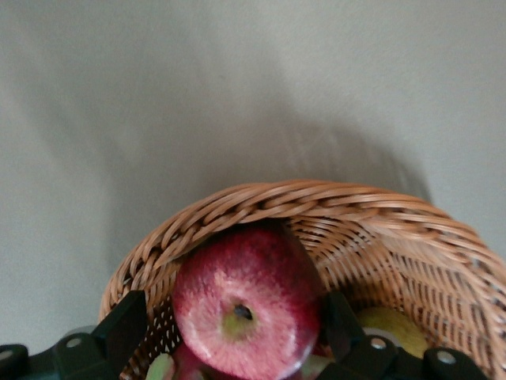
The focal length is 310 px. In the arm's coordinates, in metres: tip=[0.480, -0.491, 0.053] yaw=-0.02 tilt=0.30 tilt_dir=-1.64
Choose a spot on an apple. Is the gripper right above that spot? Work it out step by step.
Apple: pixel (247, 313)
Where the gripper would land: (236, 309)
Gap right in the picture ≈ 0.008 m
Gap up in the picture ≈ 0.019 m
Picture right, in the arm's axes = (cos(yaw), sin(yaw)) = (cos(-0.02), sin(-0.02)) = (1.000, -0.020)
Picture up, in the arm's axes = (-sin(yaw), cos(yaw)) = (0.020, 1.000)
Move = gap right × picture right + gap up × picture up = 0.008 × (1.000, -0.020) + 0.019 × (0.020, 1.000) = (0.008, 0.019) m
Goal = tip + move = (0.480, -0.491) + (0.008, 0.019) = (0.488, -0.472) m
Distance to move = √(0.008² + 0.019²) = 0.021 m
Lined up (within 0.02 m)? 0.021 ≥ 0.02, so no
